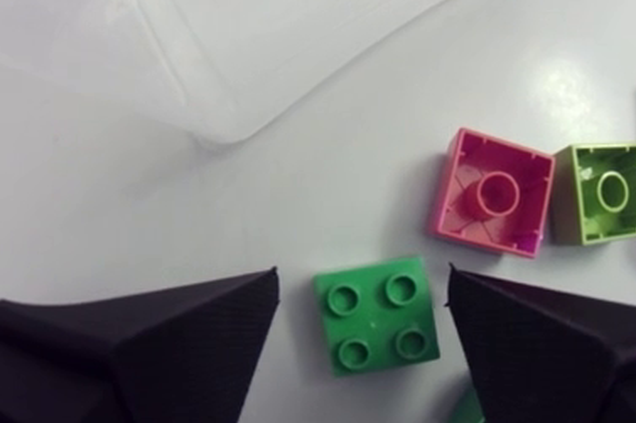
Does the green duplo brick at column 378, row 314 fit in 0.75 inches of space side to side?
No.
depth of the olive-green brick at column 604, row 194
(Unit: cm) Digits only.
11.1
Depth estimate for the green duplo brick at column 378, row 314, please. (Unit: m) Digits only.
0.103
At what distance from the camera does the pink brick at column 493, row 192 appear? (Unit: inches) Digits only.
4.4
